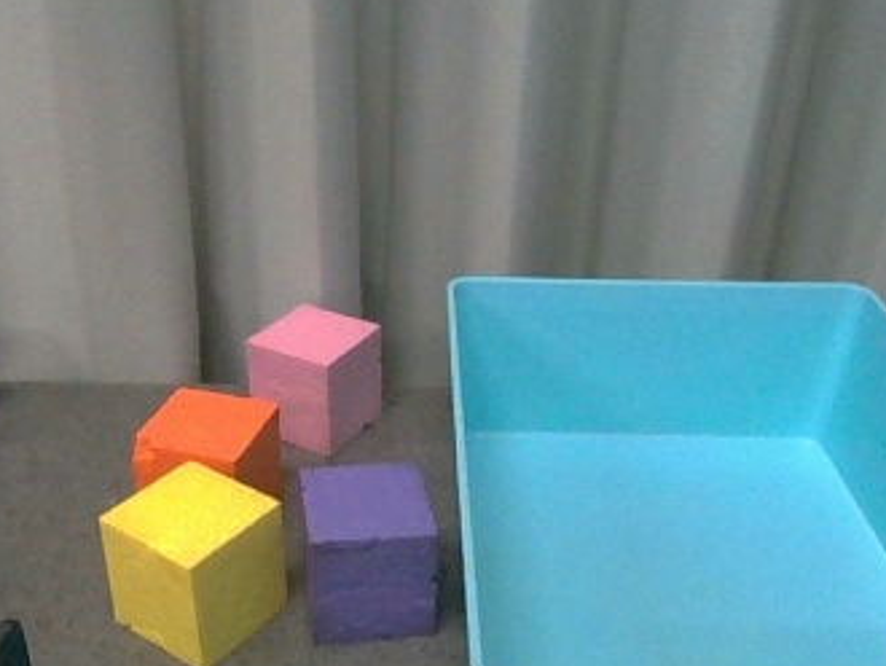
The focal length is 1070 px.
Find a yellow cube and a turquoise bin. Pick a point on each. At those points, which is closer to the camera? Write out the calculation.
Yellow cube: at (194, 559), depth ~ 45.9 cm
Turquoise bin: at (731, 484), depth ~ 61.2 cm
Comparison: 45.9 < 61.2
Closer to the camera: yellow cube
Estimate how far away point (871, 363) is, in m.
0.590
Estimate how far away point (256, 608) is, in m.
0.503
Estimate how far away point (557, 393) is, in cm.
64.9
